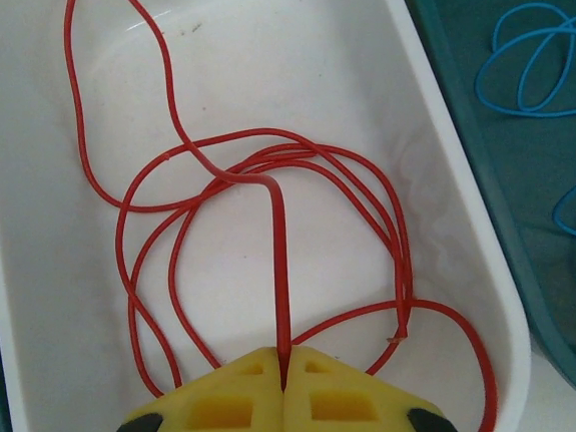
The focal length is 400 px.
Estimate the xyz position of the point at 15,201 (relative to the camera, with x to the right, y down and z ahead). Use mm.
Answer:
(-105, -5, 148)

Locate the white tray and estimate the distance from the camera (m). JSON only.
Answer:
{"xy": [438, 143], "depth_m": 0.125}

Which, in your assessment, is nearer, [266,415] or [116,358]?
[266,415]

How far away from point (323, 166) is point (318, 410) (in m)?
0.133

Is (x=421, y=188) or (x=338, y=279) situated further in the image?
(x=338, y=279)

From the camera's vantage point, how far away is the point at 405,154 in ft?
0.516

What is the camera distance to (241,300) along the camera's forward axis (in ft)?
0.605

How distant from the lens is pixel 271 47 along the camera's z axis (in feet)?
0.665

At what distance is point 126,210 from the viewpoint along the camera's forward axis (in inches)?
7.69

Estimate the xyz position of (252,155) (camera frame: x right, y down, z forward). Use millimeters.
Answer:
(-17, -29, 193)

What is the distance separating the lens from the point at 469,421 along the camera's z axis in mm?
118

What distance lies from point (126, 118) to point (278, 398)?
0.592 ft

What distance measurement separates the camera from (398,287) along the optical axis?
173 millimetres

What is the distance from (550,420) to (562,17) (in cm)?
17.7

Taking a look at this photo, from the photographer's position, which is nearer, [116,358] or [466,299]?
[466,299]

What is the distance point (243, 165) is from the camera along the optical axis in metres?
0.191

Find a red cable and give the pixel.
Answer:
(279, 244)

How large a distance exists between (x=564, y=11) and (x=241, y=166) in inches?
6.59

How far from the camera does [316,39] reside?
0.199 meters
